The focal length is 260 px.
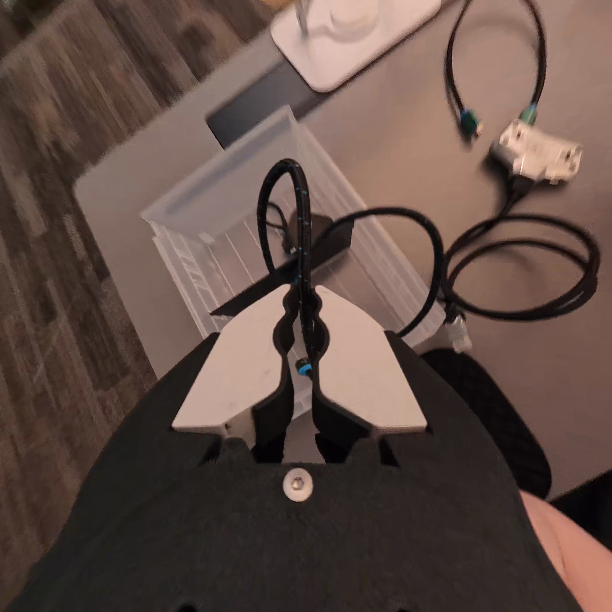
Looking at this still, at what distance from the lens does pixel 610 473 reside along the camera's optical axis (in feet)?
1.138

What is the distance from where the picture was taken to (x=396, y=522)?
0.045 m

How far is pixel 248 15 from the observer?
4.429 ft

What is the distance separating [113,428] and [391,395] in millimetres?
1557

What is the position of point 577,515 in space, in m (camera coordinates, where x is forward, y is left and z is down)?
(0.359, -0.379, 0.293)

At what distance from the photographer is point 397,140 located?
364 millimetres

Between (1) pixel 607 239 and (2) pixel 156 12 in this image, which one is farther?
(2) pixel 156 12

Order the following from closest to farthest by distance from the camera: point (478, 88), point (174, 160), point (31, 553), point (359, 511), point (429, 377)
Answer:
point (359, 511)
point (429, 377)
point (478, 88)
point (174, 160)
point (31, 553)

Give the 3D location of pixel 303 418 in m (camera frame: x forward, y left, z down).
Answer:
(0.339, 0.004, 0.149)

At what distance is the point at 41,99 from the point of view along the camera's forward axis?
1601 millimetres

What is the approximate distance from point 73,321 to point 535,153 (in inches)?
71.46

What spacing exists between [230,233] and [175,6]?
6.645 feet

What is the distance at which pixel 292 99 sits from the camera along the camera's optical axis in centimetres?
40.4

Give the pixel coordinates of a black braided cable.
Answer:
(300, 212)

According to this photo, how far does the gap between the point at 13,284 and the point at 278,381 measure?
2.142 meters

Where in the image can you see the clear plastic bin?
(185, 212)

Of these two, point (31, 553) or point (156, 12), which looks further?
point (156, 12)

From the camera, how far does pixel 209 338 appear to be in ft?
0.303

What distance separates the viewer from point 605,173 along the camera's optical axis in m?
0.309
